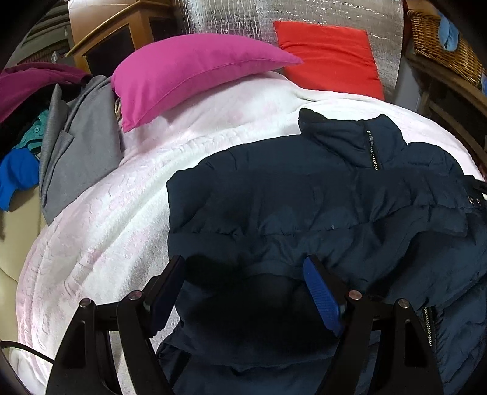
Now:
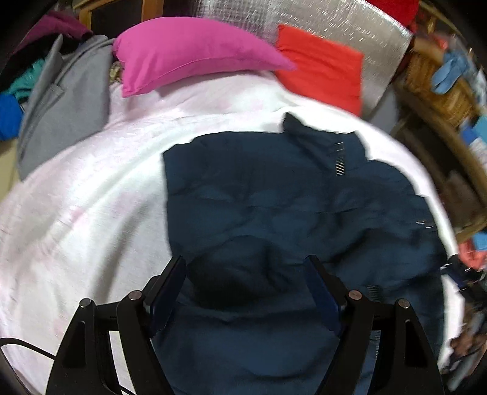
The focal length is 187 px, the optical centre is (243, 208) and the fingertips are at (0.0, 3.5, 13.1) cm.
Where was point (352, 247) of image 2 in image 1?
[402, 264]
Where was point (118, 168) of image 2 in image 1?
[128, 206]
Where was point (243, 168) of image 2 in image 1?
[250, 188]
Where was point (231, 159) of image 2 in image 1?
[237, 179]
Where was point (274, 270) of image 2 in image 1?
[297, 310]
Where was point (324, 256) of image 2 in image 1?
[364, 284]
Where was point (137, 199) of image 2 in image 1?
[148, 237]
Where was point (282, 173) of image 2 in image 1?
[300, 184]
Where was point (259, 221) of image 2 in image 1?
[276, 253]
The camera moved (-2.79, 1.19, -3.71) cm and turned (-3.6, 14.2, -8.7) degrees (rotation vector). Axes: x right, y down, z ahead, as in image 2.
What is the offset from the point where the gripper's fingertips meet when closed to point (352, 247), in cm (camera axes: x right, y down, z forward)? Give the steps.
In image 1: (402, 264)
Lens distortion: too large to triangulate
Depth ≈ 15.0 cm
Right of the camera ≈ 10.2 cm
Down from the camera ≈ 3.6 cm
From the fingertips = (right, down, depth) − fingertips = (10.2, 3.6, 15.0) − (0.0, 3.5, 13.1) = (10.2, 0.1, 1.9) cm
Between the fingers? no
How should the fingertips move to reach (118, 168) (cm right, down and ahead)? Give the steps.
In image 1: (128, 206)
Lens distortion: too large to triangulate
Depth ≈ 21.7 cm
Right of the camera ≈ -17.7 cm
Down from the camera ≈ -5.7 cm
From the fingertips = (right, down, depth) − fingertips = (-17.7, -5.7, 21.7) − (0.0, 3.5, 13.1) = (-17.7, -9.2, 8.6) cm
Between the fingers? no
